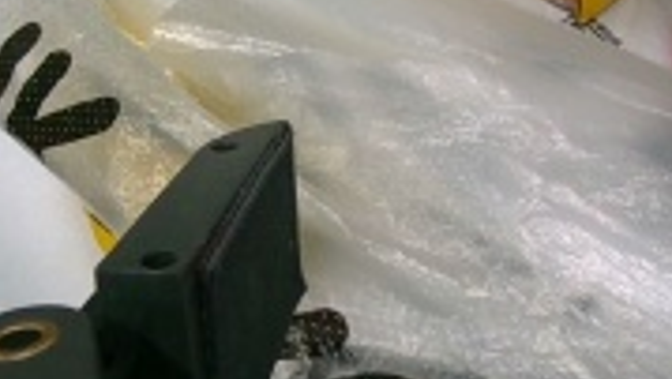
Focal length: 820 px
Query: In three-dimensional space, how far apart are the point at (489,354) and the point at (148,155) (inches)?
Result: The straight-line distance between the point at (489,354) and the point at (148,155) is 2 inches.
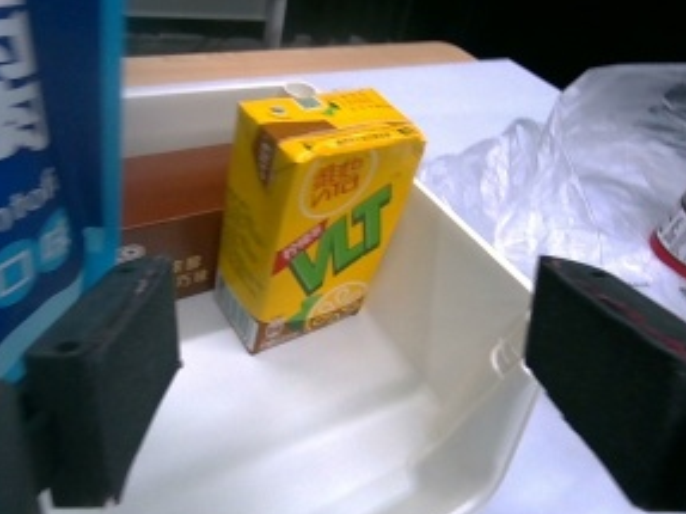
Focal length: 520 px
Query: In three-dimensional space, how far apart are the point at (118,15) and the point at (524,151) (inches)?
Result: The straight-line distance between the point at (118,15) and the point at (524,151) is 10 inches.
